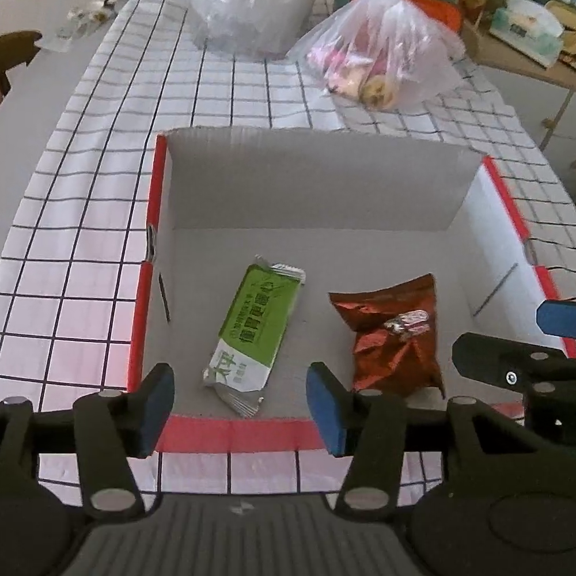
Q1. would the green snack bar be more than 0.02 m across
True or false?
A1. True

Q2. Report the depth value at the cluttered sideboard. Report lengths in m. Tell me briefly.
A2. 0.628 m, roughly.

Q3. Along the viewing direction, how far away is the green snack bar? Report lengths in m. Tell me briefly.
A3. About 0.306 m.

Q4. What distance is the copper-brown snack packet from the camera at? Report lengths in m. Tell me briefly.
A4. Estimated at 0.283 m.

